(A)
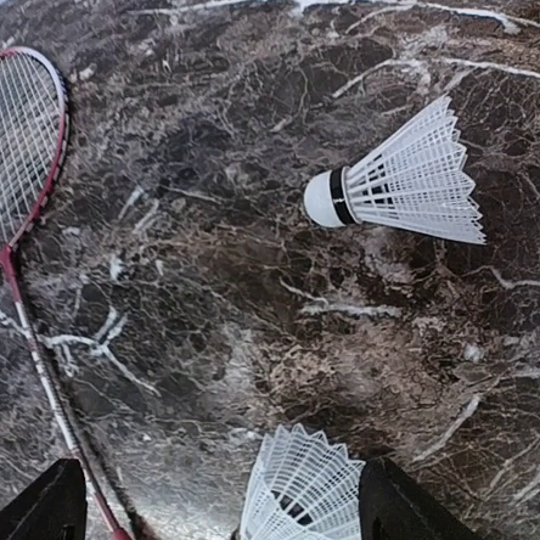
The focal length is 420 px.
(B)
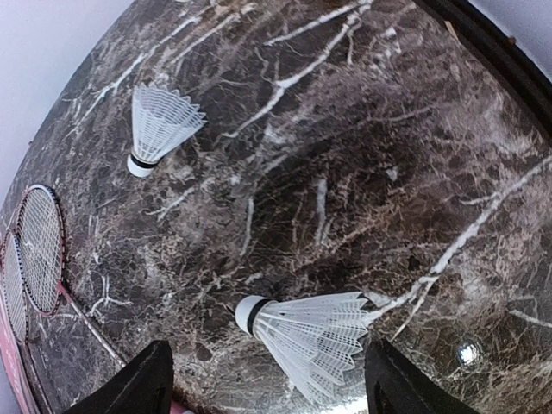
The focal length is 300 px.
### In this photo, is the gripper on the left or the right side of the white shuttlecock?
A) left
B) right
B

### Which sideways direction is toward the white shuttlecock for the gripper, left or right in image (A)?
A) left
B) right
B

